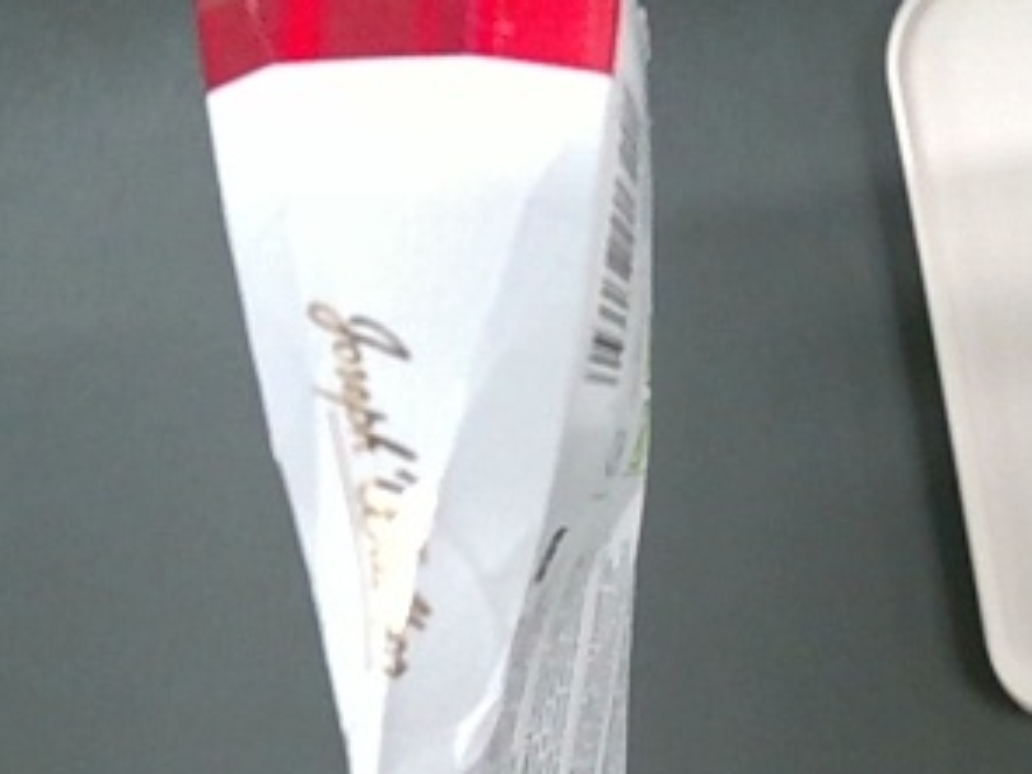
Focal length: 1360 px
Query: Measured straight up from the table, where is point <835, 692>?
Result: 0 cm
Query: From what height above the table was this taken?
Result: 46 cm
